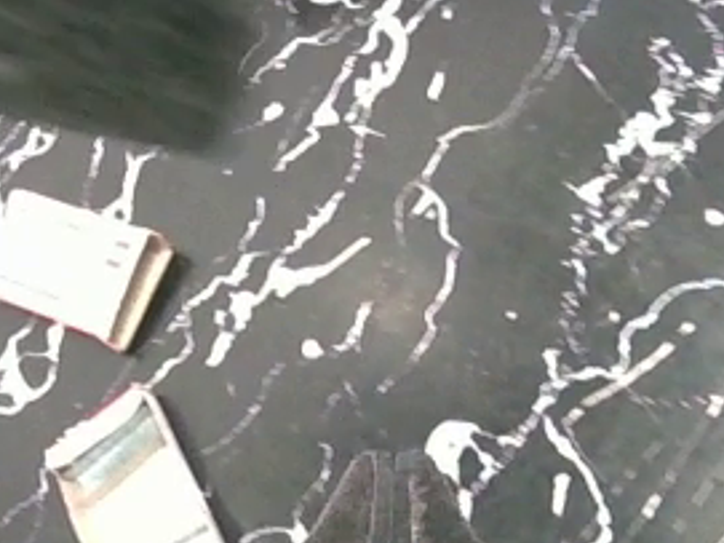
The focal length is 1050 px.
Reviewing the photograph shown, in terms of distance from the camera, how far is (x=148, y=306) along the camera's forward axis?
357 mm

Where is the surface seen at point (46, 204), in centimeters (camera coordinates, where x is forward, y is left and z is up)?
(37.7, 11.1, 2.3)

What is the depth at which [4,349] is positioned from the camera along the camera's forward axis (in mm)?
375

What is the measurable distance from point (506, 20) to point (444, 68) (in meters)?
0.025

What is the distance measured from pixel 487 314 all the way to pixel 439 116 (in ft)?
0.234

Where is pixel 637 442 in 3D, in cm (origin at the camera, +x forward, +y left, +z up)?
(27.7, -7.4, -4.6)

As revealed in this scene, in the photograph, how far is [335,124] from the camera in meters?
0.357

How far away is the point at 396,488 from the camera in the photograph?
12.9 cm

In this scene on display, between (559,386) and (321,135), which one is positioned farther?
(321,135)

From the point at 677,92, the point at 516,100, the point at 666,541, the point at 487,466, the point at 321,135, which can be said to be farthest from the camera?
the point at 321,135

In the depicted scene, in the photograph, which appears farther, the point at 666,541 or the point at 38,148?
the point at 38,148

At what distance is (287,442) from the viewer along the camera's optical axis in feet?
1.042

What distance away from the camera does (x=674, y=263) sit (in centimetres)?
29.2

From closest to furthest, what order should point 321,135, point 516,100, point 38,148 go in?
point 516,100
point 321,135
point 38,148

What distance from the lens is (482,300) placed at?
311mm

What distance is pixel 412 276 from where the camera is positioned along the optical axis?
0.323m

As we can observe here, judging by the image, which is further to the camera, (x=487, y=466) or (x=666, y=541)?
(x=487, y=466)

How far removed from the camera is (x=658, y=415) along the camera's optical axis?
278 millimetres

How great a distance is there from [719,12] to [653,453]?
13.7cm

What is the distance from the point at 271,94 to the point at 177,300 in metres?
0.079

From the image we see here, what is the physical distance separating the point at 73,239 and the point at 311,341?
0.319ft

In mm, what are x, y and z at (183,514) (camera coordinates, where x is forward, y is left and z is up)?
(316, 54, -74)
